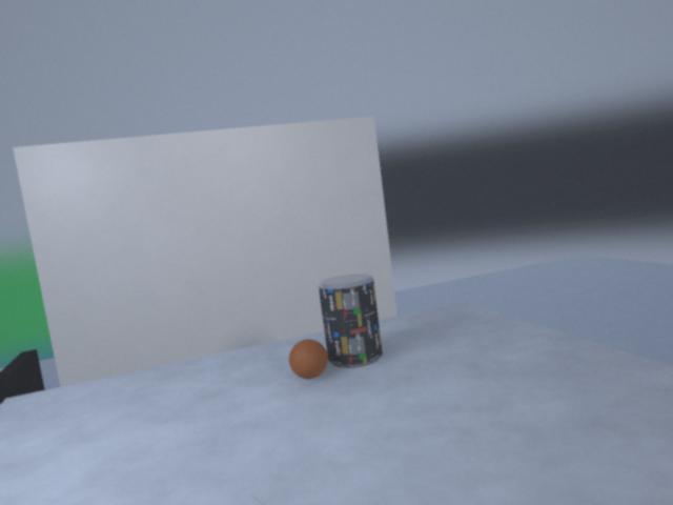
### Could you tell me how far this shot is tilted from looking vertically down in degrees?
83

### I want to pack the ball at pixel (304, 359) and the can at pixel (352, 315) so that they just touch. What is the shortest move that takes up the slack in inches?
0.6

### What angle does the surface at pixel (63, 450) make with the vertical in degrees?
90

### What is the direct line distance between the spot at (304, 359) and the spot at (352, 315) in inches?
3.3

